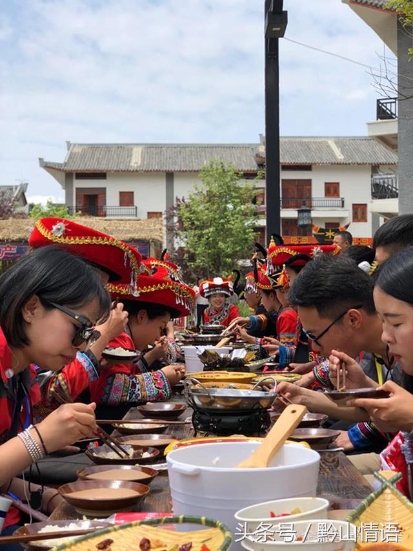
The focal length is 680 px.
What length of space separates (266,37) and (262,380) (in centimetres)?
646

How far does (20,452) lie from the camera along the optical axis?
1866 mm

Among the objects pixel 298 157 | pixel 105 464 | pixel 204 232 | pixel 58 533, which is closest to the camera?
pixel 58 533

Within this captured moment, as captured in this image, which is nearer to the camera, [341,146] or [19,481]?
[19,481]

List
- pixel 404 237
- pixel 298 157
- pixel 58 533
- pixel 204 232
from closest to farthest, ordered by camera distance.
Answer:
pixel 58 533
pixel 404 237
pixel 204 232
pixel 298 157

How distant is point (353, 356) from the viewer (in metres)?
3.31

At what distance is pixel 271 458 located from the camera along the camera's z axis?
1345mm

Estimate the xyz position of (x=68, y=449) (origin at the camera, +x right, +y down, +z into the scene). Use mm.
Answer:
(-574, 723, 2805)

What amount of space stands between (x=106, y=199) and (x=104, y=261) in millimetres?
37605

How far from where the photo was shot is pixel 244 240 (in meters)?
30.9

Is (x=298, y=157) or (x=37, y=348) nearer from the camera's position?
(x=37, y=348)

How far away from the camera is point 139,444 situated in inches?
89.2

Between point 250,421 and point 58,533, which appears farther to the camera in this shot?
point 250,421

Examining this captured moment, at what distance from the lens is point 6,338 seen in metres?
2.25

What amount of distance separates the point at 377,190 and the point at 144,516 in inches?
1314

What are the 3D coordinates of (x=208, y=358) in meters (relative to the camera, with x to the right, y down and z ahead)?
(0.01, 0.47, 3.88)

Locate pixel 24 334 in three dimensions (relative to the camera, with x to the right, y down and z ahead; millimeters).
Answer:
(-601, 196, 2234)

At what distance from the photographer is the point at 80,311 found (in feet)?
7.39

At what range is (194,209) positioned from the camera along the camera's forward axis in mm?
30844

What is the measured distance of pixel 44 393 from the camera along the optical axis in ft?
10.1

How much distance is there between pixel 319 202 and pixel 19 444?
130 ft

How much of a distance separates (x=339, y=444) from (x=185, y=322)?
10.3 metres

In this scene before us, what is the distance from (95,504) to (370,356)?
2348 millimetres
